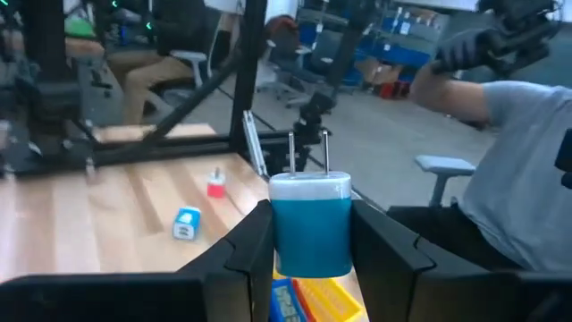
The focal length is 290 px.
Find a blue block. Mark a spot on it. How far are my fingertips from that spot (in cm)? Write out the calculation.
Where the fingertips would meet: pixel (314, 214), depth ~ 11.0 cm
Blue block: pixel (311, 223), depth ~ 10.1 cm
Ahead = object depth - fingertip depth = 10.1 - 11.0 = -0.9 cm
Right of the fingertips ~ -0.2 cm
Down from the fingertips ~ 0.1 cm
Total distance = sqrt(ahead**2 + right**2 + down**2) = sqrt((-0.9)**2 + (-0.2)**2 + 0.1**2) = 0.9 cm
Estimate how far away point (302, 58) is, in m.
4.479
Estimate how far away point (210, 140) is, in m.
0.721
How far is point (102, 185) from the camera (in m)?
0.507
